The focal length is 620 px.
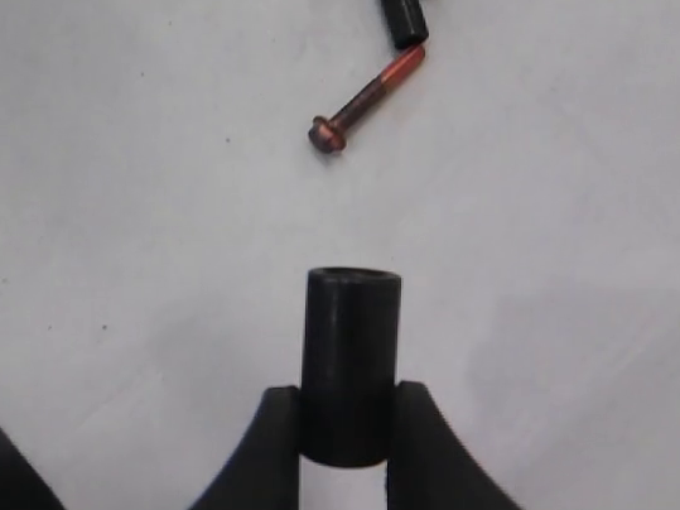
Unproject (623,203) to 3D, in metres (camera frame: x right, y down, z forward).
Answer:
(0.149, -0.027, 0.327)

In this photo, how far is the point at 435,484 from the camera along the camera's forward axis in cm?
8.3

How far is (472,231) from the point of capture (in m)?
0.317

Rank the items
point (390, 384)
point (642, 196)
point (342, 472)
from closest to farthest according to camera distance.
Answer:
point (390, 384)
point (342, 472)
point (642, 196)

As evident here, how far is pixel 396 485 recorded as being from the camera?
9.7 centimetres

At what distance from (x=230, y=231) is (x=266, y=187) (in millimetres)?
29

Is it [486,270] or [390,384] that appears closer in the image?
[390,384]

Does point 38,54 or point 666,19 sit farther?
point 666,19

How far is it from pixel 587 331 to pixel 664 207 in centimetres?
7.9

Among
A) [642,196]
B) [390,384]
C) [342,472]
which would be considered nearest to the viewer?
[390,384]

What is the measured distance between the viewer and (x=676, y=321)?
0.322 m

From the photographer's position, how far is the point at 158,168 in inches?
11.99

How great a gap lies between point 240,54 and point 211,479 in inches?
8.15

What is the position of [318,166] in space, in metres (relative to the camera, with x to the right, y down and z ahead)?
(-0.011, -0.045, 0.313)

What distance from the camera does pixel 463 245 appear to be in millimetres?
315

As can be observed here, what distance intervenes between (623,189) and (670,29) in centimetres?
9.7

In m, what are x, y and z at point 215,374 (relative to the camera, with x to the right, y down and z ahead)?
(-0.059, 0.056, 0.296)

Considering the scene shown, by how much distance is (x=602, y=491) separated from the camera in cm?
30.7

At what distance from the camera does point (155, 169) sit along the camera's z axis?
0.304m

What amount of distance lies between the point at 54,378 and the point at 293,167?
0.488 feet

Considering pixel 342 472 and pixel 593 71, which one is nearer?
pixel 342 472

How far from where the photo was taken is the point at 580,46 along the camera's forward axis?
33.6 cm

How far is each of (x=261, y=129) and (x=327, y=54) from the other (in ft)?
0.173
